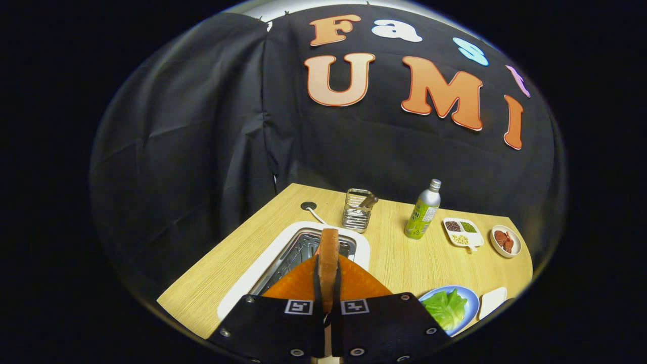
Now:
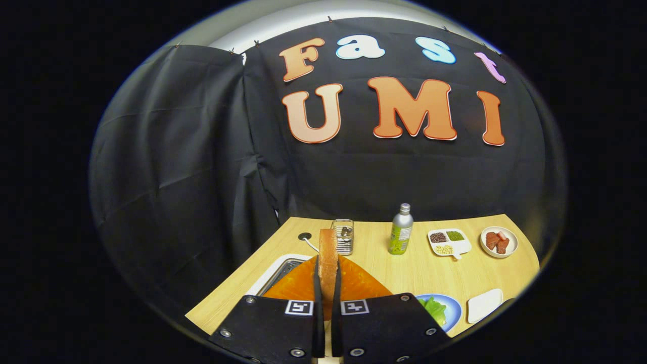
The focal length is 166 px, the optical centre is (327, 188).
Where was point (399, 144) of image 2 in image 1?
[425, 122]
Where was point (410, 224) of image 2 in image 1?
[437, 203]
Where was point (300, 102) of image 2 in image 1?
[325, 65]
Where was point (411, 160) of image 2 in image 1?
[435, 141]
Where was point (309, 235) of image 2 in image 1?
[314, 205]
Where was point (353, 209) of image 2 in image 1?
[360, 183]
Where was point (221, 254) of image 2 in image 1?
[206, 220]
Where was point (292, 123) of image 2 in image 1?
[312, 84]
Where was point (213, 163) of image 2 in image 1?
[215, 115]
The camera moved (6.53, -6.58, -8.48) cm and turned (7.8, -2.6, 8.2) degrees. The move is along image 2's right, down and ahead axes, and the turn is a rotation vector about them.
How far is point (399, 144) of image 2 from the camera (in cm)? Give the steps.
In image 1: (425, 122)
Lens distortion: too large to triangulate
Depth ≈ 61.4 cm
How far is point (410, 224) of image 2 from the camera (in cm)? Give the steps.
In image 1: (437, 203)
Lens distortion: too large to triangulate
Depth ≈ 41.4 cm
